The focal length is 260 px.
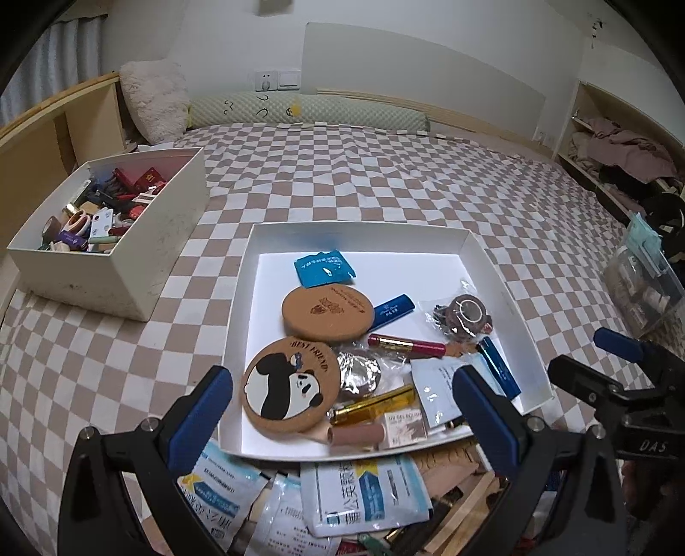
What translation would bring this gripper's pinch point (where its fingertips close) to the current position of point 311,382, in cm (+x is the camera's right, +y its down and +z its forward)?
(-2.4, 4.0, 8.1)

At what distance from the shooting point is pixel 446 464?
18.0 centimetres

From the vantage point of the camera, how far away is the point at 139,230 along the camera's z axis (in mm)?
219

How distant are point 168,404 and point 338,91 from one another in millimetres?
1077

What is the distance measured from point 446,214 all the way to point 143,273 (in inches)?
19.57

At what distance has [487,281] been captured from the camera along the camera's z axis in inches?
12.58

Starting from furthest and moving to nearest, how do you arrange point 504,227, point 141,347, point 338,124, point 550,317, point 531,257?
point 338,124
point 504,227
point 531,257
point 550,317
point 141,347

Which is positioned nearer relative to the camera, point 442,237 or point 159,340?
point 159,340

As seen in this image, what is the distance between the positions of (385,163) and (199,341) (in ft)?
1.837

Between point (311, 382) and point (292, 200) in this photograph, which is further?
point (292, 200)

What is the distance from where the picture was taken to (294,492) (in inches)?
6.31

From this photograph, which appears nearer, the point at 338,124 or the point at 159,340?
the point at 159,340

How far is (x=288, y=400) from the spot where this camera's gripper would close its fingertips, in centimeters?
10.2

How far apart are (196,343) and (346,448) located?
0.192 meters

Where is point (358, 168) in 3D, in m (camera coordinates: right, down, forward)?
(0.041, -0.277, 0.538)

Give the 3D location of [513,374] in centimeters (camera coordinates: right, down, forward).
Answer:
(21.1, 9.8, 25.7)

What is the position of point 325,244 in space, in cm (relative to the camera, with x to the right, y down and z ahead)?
(-2.0, -6.6, 35.6)

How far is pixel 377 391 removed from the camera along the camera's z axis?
220 mm

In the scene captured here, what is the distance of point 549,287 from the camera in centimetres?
36.7

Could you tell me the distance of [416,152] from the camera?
2.247ft

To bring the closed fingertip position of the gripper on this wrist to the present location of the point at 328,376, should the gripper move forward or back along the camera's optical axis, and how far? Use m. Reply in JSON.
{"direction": "forward", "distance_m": 0.082}

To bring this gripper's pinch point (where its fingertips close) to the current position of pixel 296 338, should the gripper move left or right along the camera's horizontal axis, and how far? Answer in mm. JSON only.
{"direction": "left", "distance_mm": 41}

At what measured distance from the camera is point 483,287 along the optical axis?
0.330 m

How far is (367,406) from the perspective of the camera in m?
0.207

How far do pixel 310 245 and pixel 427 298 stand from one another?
17.1 centimetres

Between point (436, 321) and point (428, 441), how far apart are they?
141mm

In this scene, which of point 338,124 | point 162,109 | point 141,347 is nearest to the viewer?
point 141,347
